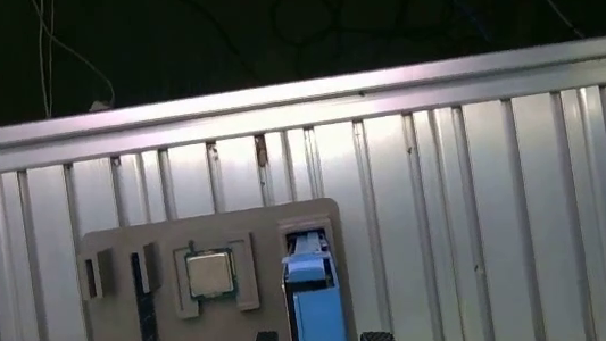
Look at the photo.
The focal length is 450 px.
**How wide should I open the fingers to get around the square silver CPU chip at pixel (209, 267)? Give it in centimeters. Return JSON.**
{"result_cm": 3.3}

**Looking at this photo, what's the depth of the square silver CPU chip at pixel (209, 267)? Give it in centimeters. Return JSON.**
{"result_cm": 34.3}

